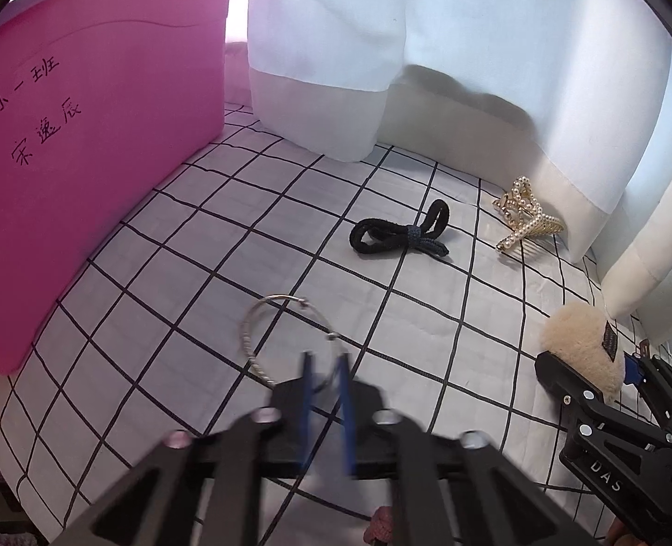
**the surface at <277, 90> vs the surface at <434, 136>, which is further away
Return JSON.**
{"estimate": "surface at <434, 136>"}

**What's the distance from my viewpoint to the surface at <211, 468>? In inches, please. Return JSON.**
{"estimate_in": 2.3}

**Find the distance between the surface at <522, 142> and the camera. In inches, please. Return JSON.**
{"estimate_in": 8.1}

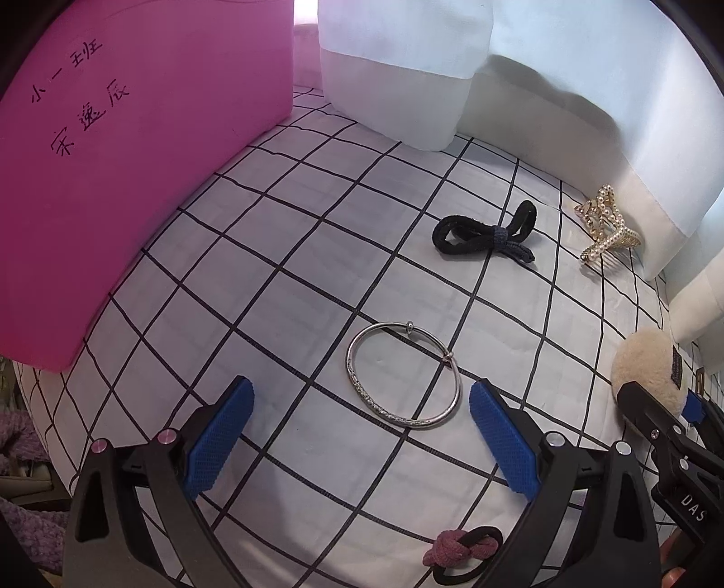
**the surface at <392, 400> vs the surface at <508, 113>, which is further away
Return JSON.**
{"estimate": "surface at <508, 113>"}

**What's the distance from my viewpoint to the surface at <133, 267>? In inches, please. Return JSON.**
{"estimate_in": 5.3}

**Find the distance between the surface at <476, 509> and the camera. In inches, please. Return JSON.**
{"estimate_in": 3.6}

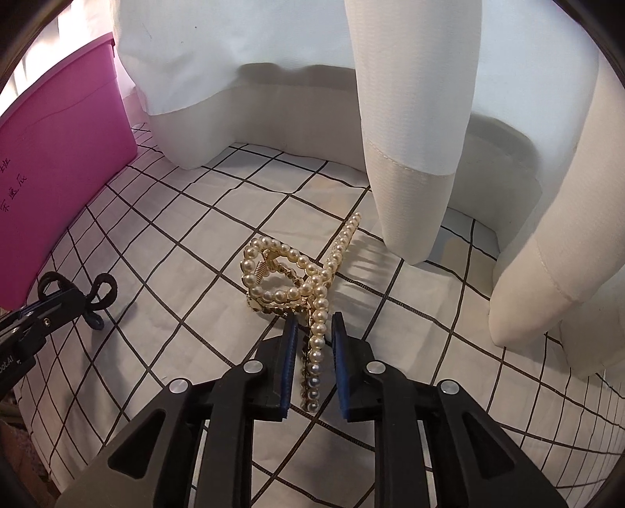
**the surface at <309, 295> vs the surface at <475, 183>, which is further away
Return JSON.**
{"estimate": "surface at <475, 183>"}

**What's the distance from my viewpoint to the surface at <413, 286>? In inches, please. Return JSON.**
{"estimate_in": 6.0}

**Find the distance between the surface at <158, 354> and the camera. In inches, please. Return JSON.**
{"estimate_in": 4.8}

